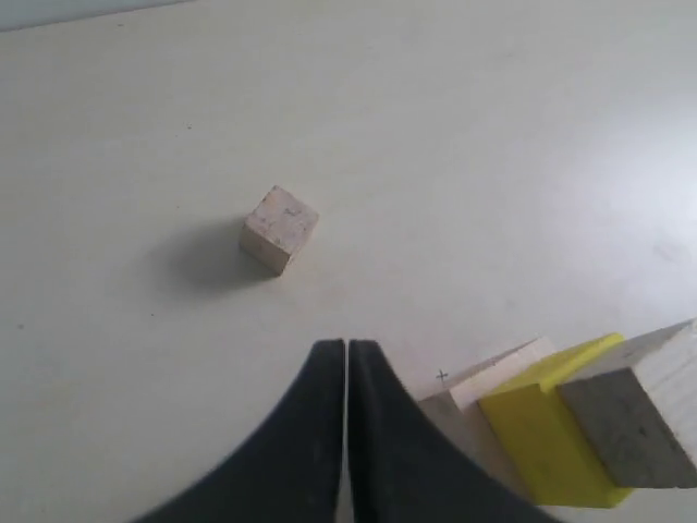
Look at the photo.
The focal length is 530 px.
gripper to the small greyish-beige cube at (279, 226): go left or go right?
left
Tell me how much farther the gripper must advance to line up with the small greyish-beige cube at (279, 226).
around 9 in
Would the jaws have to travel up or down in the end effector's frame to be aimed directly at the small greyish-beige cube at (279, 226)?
down
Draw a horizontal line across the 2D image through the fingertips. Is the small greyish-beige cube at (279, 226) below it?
no
